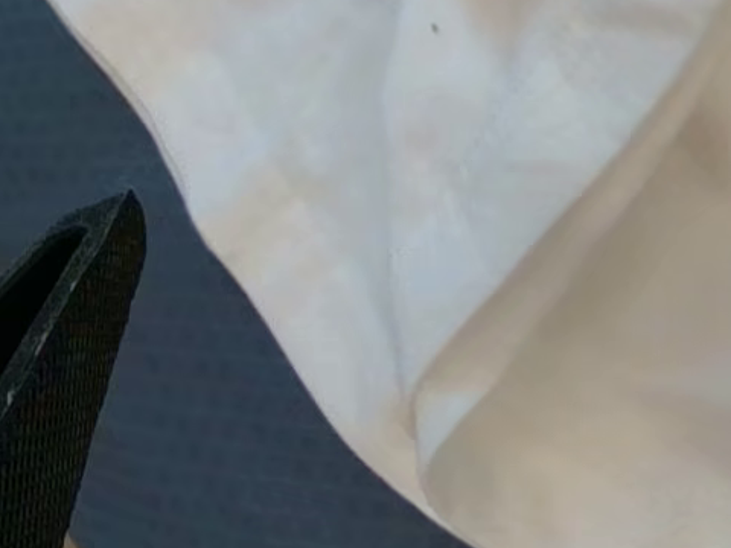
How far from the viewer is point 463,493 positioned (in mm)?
209

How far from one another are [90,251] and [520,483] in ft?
0.394

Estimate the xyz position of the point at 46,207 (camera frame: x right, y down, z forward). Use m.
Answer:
(-0.087, -0.018, 0.280)

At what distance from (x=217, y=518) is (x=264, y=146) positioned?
3.68 inches

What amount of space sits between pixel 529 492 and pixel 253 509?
0.074 meters

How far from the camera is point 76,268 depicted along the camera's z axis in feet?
0.372

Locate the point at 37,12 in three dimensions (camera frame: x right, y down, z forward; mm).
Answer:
(-90, -72, 282)

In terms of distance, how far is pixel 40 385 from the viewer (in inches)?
4.00

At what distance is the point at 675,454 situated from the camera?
0.652ft

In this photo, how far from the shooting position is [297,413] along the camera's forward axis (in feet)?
0.775

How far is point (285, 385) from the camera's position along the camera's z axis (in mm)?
237

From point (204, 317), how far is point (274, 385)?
0.085ft

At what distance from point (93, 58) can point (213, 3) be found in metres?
0.042

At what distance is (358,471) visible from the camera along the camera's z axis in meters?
0.231

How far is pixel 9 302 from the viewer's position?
0.108 metres

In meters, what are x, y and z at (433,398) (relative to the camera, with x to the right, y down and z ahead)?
(0.014, 0.025, 0.199)

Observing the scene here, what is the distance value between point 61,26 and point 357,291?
0.121 meters

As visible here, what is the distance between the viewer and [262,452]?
0.242 m
